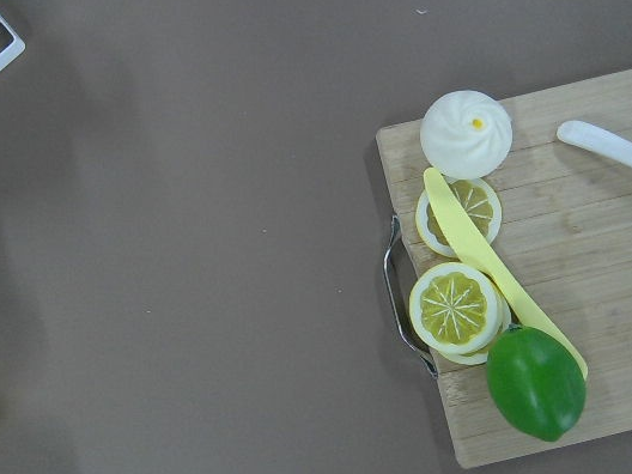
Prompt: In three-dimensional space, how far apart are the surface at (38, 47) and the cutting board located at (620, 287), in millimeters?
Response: 453

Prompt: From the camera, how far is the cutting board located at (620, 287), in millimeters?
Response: 385

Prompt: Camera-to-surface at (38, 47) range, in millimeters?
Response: 410

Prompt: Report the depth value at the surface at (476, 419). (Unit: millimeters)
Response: 380

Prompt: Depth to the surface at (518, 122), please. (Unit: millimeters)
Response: 392

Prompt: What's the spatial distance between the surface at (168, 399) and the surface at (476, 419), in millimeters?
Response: 212

